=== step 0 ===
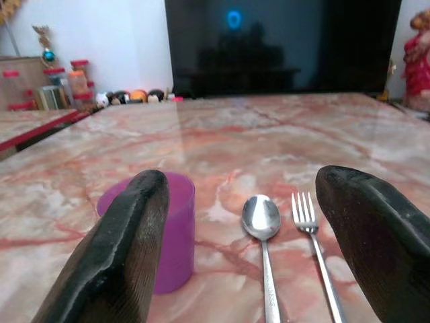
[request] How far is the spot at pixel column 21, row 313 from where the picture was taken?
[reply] 203 millimetres.
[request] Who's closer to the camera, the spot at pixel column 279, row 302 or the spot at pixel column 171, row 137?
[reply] The spot at pixel column 279, row 302.
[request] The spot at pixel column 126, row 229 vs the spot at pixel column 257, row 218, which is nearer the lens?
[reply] The spot at pixel column 126, row 229.
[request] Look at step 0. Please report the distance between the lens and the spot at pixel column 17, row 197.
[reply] 372 millimetres.
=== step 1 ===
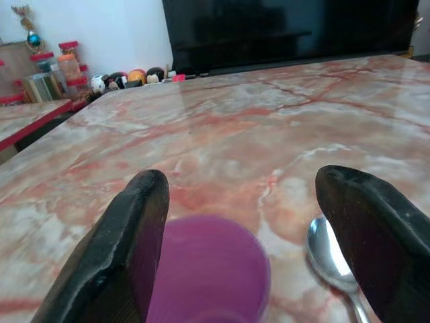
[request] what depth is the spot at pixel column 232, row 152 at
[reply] 366 millimetres.
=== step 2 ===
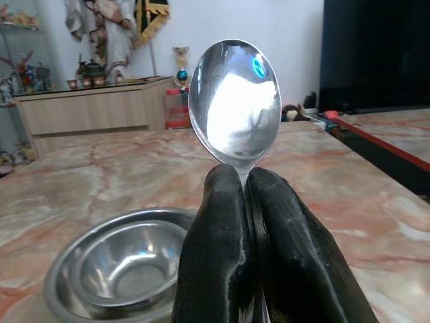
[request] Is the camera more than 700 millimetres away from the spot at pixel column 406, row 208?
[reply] No.
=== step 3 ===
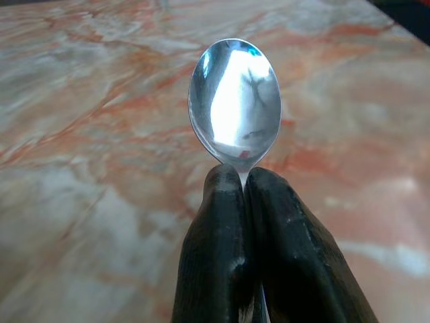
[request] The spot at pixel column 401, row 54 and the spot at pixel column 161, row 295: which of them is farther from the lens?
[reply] The spot at pixel column 401, row 54.
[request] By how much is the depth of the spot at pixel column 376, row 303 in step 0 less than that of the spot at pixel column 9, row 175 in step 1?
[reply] 345 millimetres.
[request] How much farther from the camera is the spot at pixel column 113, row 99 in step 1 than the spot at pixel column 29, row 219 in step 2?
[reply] 306 millimetres.
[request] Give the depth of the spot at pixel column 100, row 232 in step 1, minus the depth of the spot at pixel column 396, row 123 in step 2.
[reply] -757 millimetres.
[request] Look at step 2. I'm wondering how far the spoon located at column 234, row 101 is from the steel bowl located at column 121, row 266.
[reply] 242 millimetres.
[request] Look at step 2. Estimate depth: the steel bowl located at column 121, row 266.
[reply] 285 millimetres.
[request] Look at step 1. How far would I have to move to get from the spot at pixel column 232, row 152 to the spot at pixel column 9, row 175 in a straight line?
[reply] 346 millimetres.
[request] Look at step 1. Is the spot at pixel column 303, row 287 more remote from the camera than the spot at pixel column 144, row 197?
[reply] Yes.
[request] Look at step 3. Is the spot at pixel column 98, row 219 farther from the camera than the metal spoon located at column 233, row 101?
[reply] Yes.
